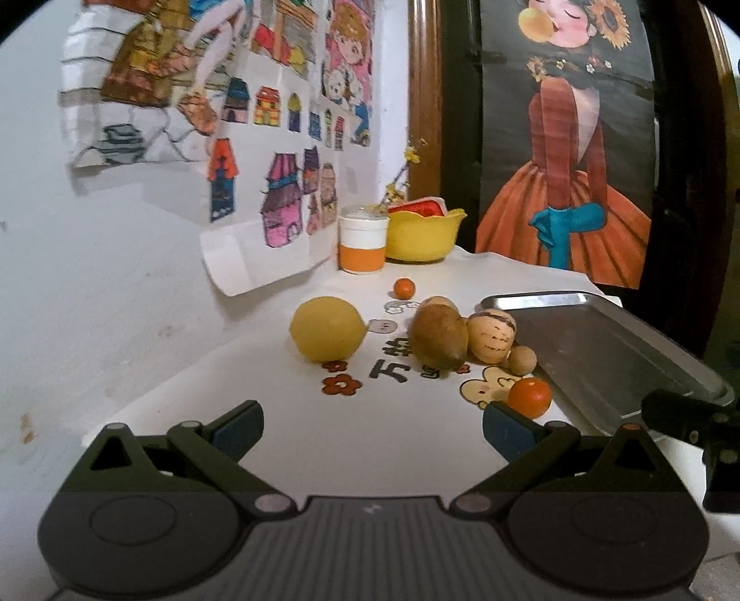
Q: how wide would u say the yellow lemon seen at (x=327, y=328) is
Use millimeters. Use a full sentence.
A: A gripper closing on the yellow lemon seen at (x=327, y=328) needs an opening of about 60 millimeters.
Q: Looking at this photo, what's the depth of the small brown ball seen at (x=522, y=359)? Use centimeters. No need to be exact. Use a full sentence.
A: The estimated depth of the small brown ball seen at (x=522, y=359) from the camera is 28 centimeters.
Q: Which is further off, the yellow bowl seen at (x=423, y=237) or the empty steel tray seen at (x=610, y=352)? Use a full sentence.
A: Of the yellow bowl seen at (x=423, y=237) and the empty steel tray seen at (x=610, y=352), the one farther from the camera is the yellow bowl.
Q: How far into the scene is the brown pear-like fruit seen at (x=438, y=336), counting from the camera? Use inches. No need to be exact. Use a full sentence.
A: The brown pear-like fruit seen at (x=438, y=336) lies at roughly 11 inches from the camera.
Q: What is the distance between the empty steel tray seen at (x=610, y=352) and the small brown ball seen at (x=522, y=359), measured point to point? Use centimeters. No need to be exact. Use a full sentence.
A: From the empty steel tray seen at (x=610, y=352) to the small brown ball seen at (x=522, y=359) it is 14 centimeters.
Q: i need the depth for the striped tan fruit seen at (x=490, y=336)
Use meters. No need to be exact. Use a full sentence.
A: Relative to the camera, the striped tan fruit seen at (x=490, y=336) sits at a depth of 0.28 meters.
